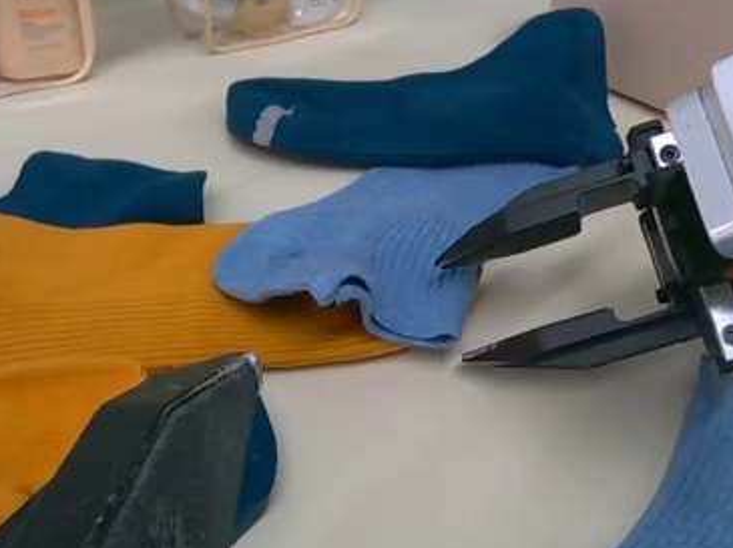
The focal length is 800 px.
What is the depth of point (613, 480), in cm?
24.2
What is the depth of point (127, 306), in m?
0.27
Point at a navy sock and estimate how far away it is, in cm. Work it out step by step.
Position in the image: (531, 101)
Endpoints: (240, 138), (605, 82)
Size in pixels = sqrt((605 - 240)^2 + (138 - 82)^2) = 369 px
Actual size: about 18.2 cm
Distance = focal length * actual size / size in pixels = 800 * 18.2 / 369 = 39.5 cm
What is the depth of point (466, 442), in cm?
24.9
